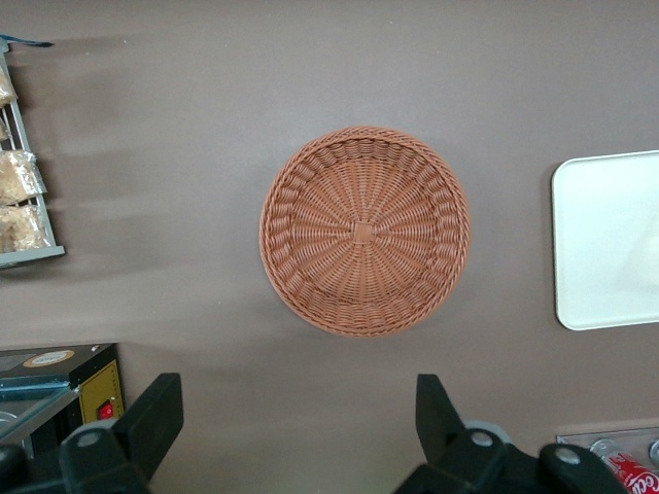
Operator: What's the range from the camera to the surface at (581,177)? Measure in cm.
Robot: 59.8 cm
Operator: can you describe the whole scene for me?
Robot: The camera looks down on a plain grey surface with a round woven item in the middle and a white tray partly cut off on the right. A rack with bagged goods is at the left edge, and a black and yellow device with a red switch sits at the lower left. Two black gripper fingers reach in from the bottom, with part of a red-labelled bottle at the lower right.
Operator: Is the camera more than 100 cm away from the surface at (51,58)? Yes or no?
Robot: No
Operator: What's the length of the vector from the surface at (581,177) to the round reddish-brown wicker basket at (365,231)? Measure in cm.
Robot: 33.7 cm
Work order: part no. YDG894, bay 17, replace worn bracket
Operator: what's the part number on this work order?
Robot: YDG894
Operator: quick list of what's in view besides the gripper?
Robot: A round woven basket, a white rectangular tray, a rack of clear-wrapped packages, a black and yellow box-like device, and a red-labelled bottle in a holder at the edge.
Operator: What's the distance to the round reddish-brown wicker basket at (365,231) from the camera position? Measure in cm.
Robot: 59.7 cm
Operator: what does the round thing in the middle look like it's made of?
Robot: It looks like woven wicker or rattan.
